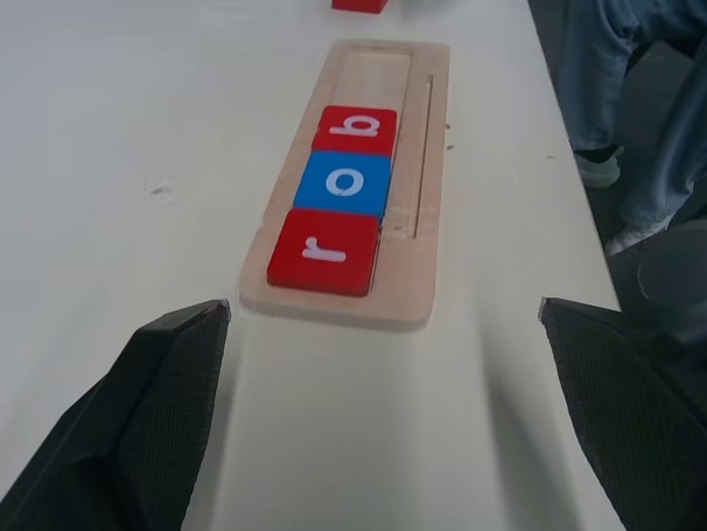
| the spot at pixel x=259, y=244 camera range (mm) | 164 |
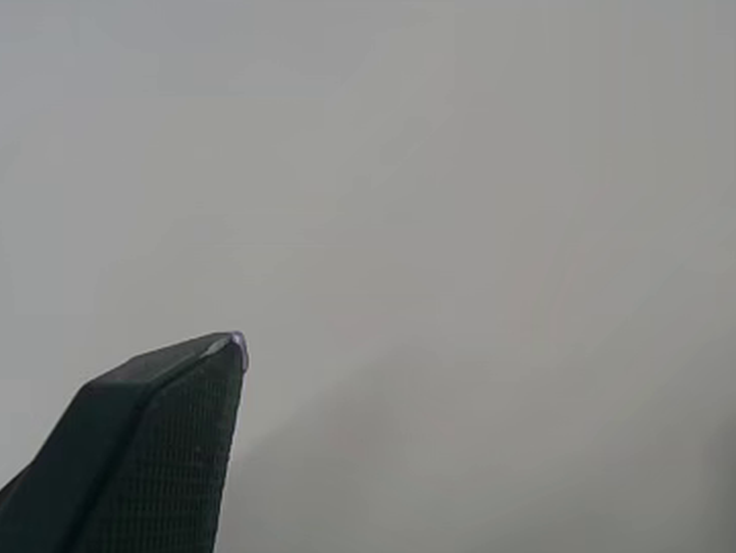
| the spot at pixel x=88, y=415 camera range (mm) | 74 |
